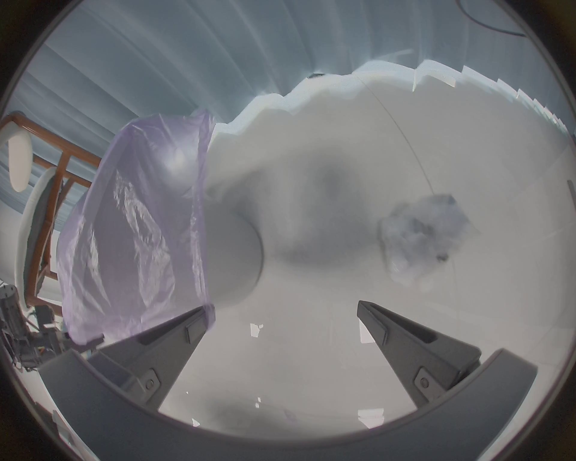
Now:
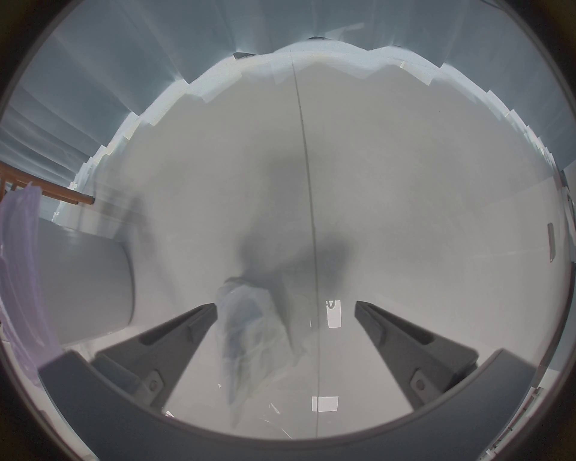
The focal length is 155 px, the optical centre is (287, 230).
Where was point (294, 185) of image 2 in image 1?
[409, 154]
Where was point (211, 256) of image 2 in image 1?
[365, 202]
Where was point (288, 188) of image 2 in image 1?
[407, 156]
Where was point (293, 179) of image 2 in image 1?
[407, 152]
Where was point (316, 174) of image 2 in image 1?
[419, 149]
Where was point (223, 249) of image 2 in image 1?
[374, 196]
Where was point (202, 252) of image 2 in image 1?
[355, 201]
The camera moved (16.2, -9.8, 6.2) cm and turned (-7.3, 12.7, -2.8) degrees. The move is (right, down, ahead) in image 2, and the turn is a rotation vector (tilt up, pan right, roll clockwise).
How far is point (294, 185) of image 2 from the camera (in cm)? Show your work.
Match in image 1: (409, 154)
Lens distortion: too large to triangulate
Depth by eye ~ 17.1 cm
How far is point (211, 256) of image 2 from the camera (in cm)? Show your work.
Match in image 1: (365, 202)
Lens distortion: too large to triangulate
Depth by eye ~ 17.3 cm
